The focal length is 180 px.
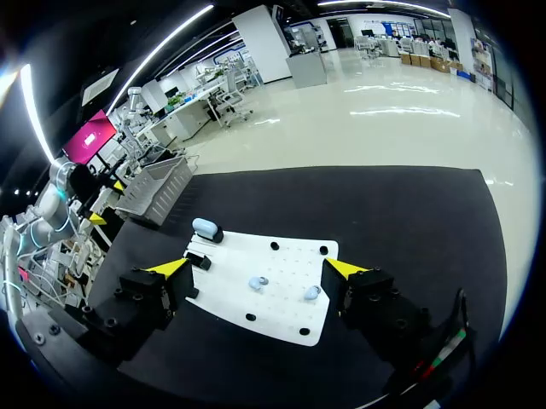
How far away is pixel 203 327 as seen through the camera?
0.233 m

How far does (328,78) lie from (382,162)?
331.9 cm

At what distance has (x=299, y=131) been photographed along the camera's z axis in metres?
2.107

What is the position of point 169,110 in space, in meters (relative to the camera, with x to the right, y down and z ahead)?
(-2.169, -2.064, 3.425)

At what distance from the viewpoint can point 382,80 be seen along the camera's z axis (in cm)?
244.5

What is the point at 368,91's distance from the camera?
225.9cm

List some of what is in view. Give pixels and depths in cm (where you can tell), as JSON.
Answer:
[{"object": "box", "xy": [155, 190]}, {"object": "earbuds", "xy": [257, 282], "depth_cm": 25.8}]

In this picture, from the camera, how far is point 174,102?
3561 mm

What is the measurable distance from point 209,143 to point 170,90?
3.914 meters

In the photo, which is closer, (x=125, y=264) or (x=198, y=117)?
(x=125, y=264)

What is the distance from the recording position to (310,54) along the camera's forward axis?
2.800 m

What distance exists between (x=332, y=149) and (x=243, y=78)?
4.193 meters

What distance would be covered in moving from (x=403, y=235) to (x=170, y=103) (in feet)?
15.620

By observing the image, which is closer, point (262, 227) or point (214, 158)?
point (262, 227)

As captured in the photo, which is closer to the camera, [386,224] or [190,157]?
[386,224]

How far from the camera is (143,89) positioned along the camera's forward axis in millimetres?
4137

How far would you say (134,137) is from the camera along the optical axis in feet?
7.421

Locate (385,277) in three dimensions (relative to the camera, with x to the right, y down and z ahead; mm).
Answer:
(58, 38, 66)
